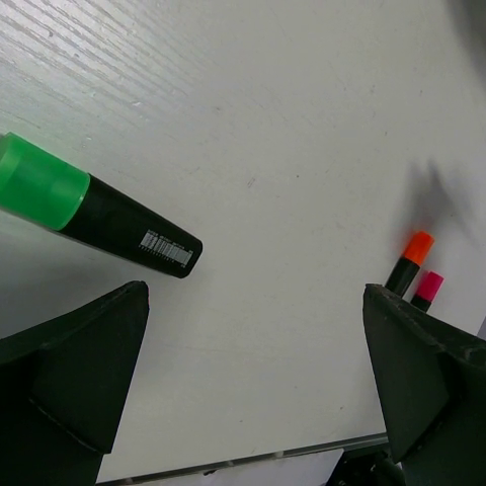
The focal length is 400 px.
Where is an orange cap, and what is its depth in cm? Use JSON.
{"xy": [418, 248], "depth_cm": 39.8}
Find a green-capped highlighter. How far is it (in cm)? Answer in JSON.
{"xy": [22, 179], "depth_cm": 14.4}
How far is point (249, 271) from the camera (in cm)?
26.3
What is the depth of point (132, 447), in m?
0.245
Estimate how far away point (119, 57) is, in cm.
16.7
